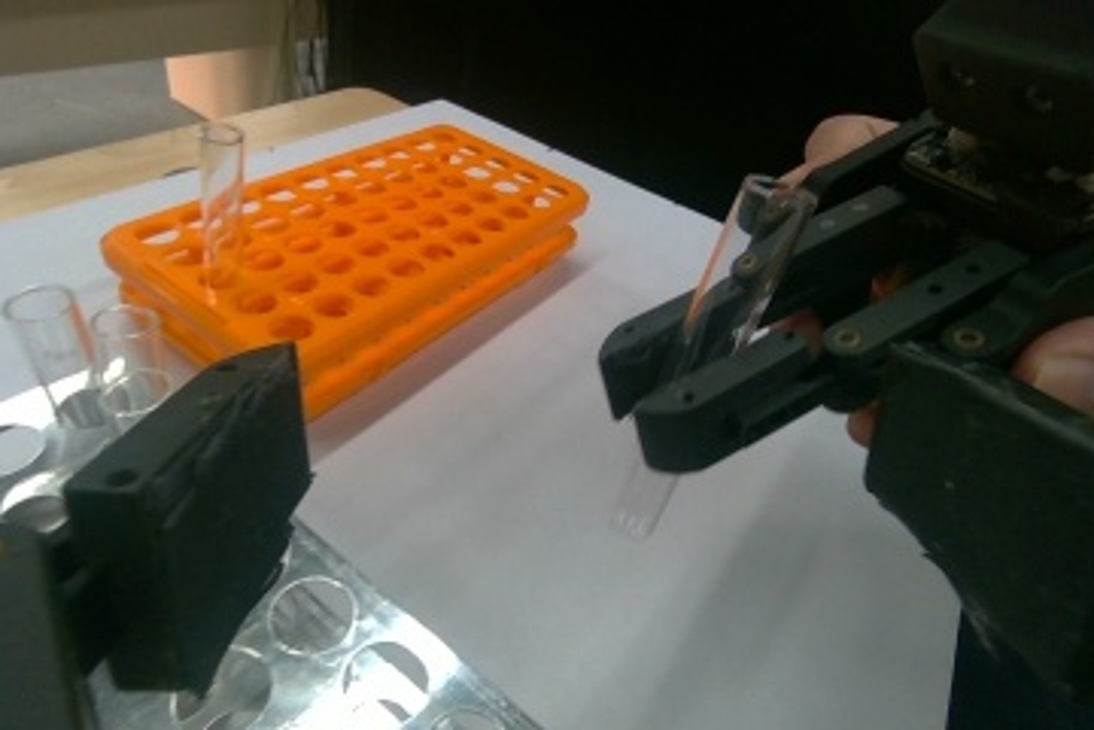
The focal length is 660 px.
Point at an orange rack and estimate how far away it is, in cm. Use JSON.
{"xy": [396, 232], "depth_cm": 33.8}
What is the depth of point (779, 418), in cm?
14.6
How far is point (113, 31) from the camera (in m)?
1.415
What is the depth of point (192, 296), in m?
0.268
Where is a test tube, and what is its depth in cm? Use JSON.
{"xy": [223, 156], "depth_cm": 23.7}
